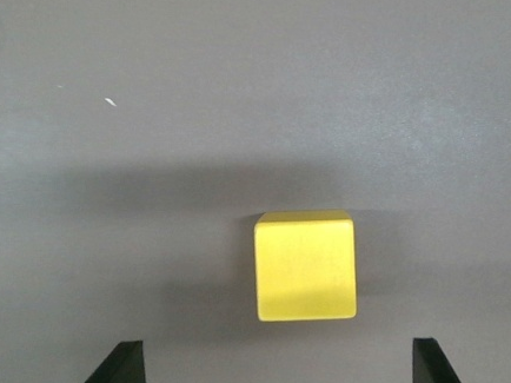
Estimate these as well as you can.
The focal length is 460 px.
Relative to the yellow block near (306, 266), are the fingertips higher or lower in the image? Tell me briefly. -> In the image, the fingertips appear lower than the yellow block near (306, 266).
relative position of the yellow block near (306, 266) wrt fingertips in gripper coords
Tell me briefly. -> Should be 1.0 centimeters to the right, 1.1 centimeters up and 6.3 centimeters forward.
